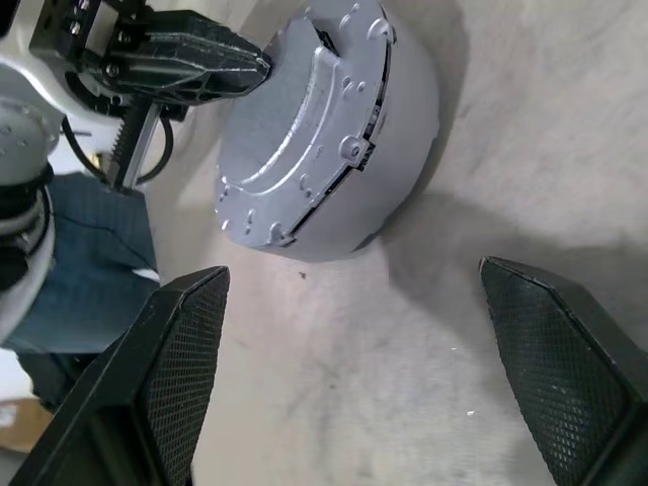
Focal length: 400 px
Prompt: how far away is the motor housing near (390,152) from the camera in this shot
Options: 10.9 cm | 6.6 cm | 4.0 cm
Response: 10.9 cm

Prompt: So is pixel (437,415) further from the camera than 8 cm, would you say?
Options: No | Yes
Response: Yes

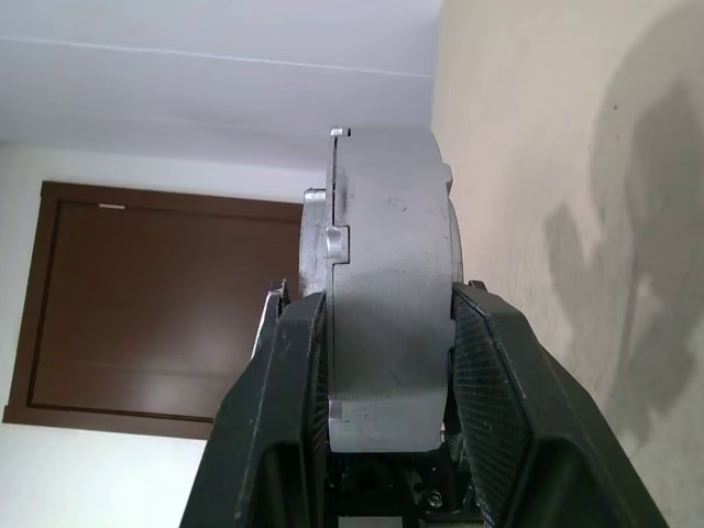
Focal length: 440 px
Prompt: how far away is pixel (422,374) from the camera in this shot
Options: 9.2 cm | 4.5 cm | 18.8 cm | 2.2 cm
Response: 9.2 cm

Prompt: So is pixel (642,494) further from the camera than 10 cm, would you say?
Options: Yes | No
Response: No

